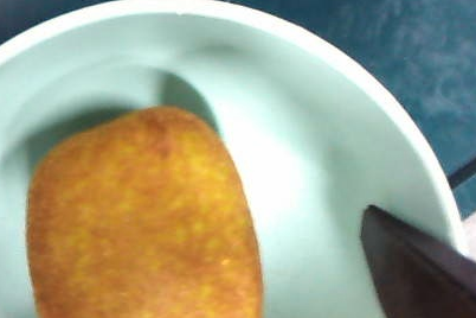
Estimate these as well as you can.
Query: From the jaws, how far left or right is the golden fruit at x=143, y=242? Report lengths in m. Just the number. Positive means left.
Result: 0.006
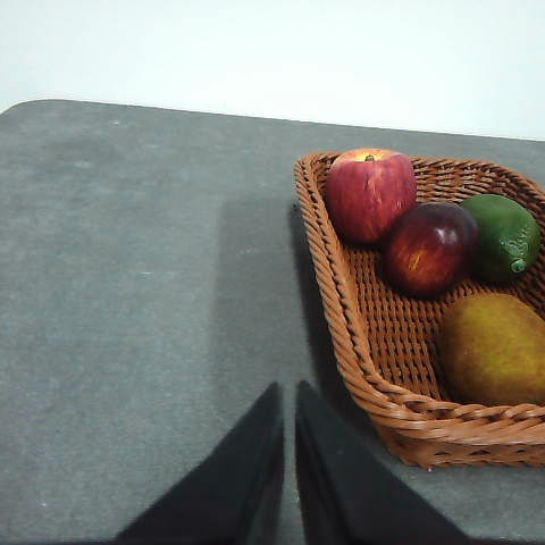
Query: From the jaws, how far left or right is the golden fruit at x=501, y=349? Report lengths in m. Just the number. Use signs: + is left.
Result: -0.104
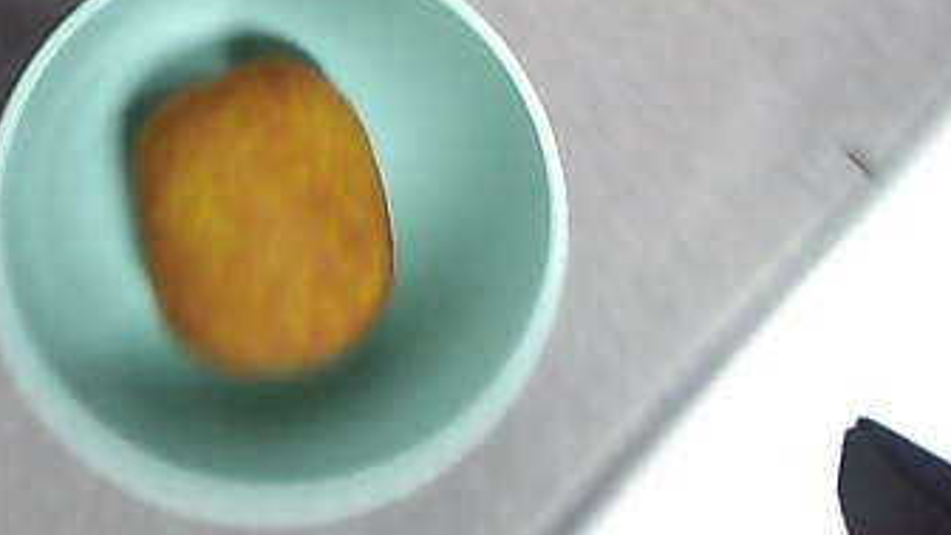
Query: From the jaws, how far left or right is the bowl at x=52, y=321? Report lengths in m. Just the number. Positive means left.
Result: 0.068
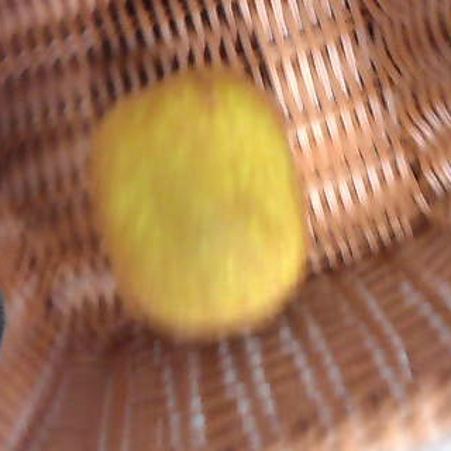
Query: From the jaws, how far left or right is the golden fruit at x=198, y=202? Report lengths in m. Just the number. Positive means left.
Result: 0.013
